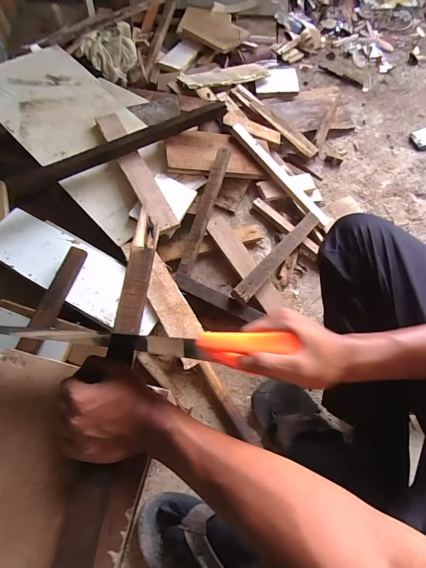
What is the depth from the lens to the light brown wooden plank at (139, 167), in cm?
70.6
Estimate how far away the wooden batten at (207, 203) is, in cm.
71.5
